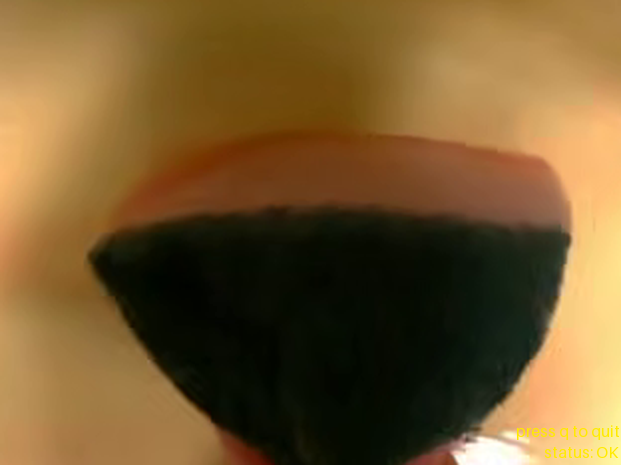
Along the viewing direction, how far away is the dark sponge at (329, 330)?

8.0 centimetres.

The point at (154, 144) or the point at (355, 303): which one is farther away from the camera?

The point at (154, 144).

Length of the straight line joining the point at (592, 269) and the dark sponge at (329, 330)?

4.9 centimetres.

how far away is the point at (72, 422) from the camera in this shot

11.4 centimetres.

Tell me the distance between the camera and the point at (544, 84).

9.6 centimetres.

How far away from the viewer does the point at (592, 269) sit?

10.2 centimetres.

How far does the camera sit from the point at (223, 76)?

9.9 centimetres.

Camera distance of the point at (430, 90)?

9.7 centimetres.

